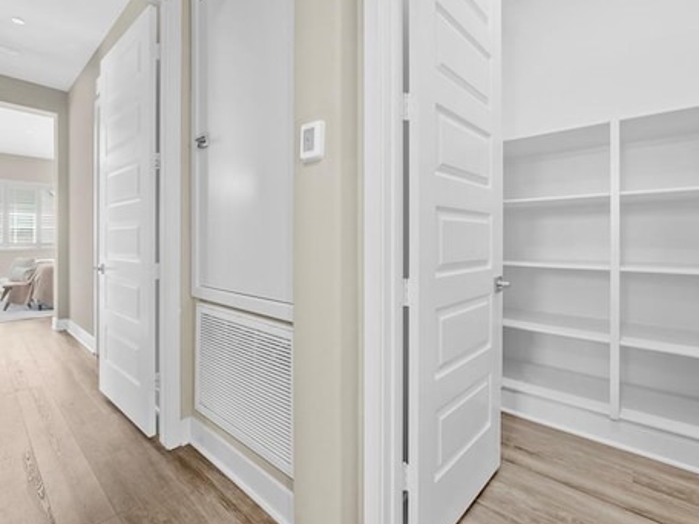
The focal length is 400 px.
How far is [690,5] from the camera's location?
2.11 meters

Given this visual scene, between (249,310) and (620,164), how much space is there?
206 cm

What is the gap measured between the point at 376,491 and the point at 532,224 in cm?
211

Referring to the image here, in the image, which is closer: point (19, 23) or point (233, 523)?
point (233, 523)

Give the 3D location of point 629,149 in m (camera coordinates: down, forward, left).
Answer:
(-0.65, 2.33, -1.60)

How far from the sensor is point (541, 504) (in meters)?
1.67

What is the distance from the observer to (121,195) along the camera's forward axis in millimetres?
2286

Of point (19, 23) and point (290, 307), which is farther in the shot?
point (19, 23)

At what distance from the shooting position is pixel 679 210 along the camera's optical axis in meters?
2.21

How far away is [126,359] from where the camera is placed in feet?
7.46

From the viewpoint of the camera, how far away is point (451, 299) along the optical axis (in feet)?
4.57

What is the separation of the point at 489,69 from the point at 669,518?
188 centimetres

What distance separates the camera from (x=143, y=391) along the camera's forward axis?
6.91 ft

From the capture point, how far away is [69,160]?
428 centimetres

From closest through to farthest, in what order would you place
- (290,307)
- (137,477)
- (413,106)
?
(413,106) < (290,307) < (137,477)

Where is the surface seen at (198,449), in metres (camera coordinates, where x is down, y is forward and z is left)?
(0.94, 2.00, 0.76)

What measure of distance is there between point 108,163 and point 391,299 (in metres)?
2.24

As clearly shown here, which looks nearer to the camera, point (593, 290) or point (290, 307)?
point (290, 307)

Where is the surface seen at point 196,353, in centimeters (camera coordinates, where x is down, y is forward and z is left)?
(47, 205, 80)

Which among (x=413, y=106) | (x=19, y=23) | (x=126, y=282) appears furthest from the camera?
(x=19, y=23)

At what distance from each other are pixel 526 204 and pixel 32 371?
385cm

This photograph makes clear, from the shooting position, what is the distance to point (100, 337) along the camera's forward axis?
262 centimetres

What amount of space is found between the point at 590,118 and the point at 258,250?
7.11 feet
